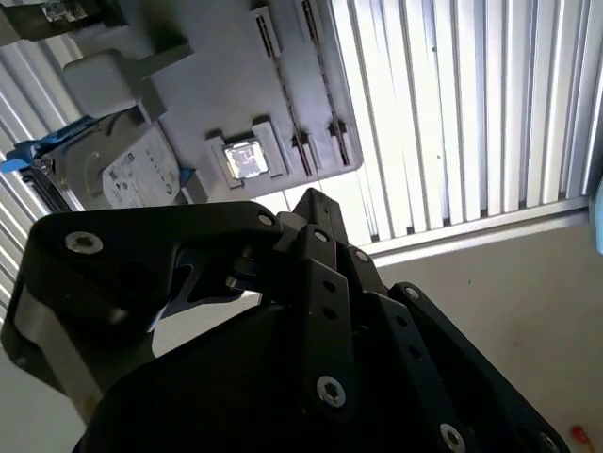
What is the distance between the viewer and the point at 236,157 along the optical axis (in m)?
0.347

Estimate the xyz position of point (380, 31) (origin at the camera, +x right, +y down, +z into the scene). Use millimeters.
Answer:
(66, -160, 305)

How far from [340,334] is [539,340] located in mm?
571

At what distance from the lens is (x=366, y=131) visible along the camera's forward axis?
1.153 ft

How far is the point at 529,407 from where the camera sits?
8.4 centimetres

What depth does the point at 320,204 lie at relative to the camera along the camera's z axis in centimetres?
15.0

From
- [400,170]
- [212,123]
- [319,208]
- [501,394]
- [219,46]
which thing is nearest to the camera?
[501,394]

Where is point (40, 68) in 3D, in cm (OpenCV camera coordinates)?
(-22.8, -13.8, 32.3)

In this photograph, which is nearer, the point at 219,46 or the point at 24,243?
the point at 219,46

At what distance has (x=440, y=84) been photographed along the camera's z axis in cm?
32.8

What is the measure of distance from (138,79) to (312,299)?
0.596ft

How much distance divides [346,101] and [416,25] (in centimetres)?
8.1

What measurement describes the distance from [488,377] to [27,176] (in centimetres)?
24.1

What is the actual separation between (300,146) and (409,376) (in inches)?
11.41

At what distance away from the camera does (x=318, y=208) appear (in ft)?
0.481

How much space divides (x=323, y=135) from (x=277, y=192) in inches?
3.06

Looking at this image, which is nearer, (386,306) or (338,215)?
(386,306)

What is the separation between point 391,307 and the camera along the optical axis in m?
0.096

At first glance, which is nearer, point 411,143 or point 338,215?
point 338,215

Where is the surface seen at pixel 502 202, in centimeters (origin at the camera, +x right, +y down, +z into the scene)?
(21.6, -2.5, 39.5)

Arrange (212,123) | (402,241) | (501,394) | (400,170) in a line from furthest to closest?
(402,241)
(400,170)
(212,123)
(501,394)

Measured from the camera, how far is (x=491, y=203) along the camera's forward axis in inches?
15.47

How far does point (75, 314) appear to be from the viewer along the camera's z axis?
0.219 ft
